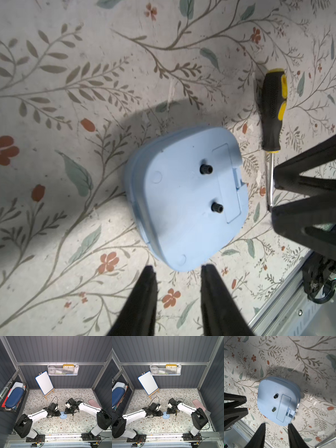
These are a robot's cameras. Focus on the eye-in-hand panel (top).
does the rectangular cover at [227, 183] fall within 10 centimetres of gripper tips yes
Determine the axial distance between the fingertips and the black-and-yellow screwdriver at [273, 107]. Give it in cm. about 14 centimetres
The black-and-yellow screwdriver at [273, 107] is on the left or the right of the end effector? right
